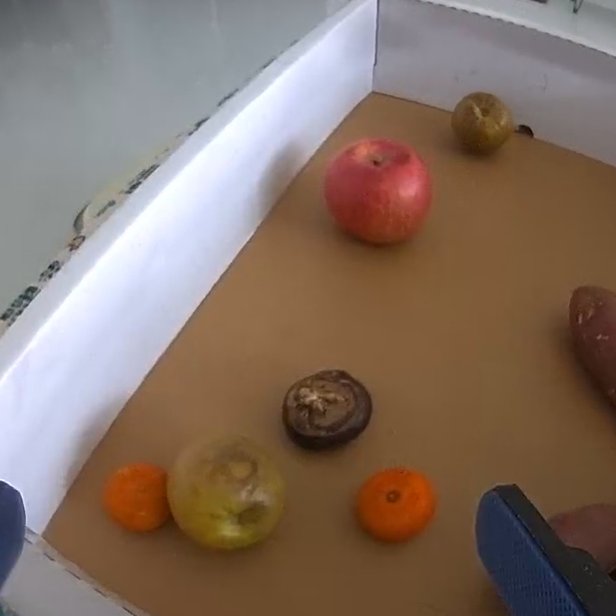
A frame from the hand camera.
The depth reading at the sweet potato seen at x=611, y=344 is two hundred forty-eight millimetres.
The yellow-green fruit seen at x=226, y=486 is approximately forty-seven millimetres in width.
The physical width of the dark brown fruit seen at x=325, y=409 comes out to forty-two millimetres.
